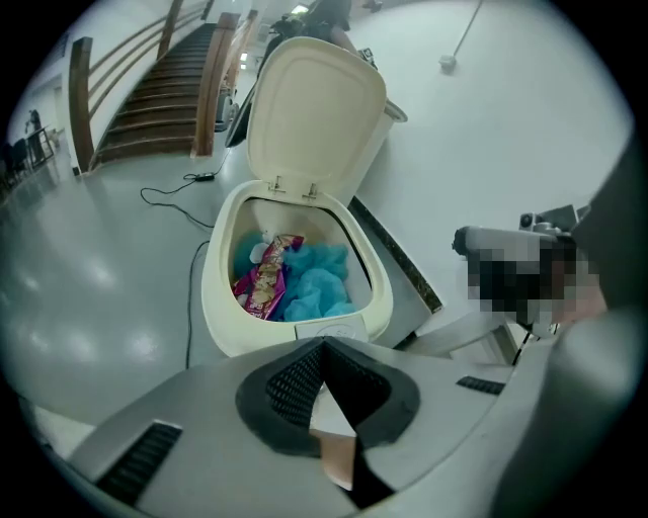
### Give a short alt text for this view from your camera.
Gripper facing an open cream bin

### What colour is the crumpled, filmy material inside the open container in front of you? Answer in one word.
Blue

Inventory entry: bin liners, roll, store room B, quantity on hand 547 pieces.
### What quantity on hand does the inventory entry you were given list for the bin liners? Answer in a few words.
547 pieces

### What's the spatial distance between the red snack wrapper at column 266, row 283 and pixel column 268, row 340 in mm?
154

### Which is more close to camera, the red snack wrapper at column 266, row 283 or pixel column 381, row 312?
pixel column 381, row 312

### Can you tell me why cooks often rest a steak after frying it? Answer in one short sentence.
Resting helps the meat hold on to more of its juices when it is cut.

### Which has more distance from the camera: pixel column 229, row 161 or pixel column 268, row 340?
pixel column 229, row 161

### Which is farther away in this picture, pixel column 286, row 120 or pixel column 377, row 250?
pixel column 377, row 250

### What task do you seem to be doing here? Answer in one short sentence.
I seem to be dropping a small item into an open bin.

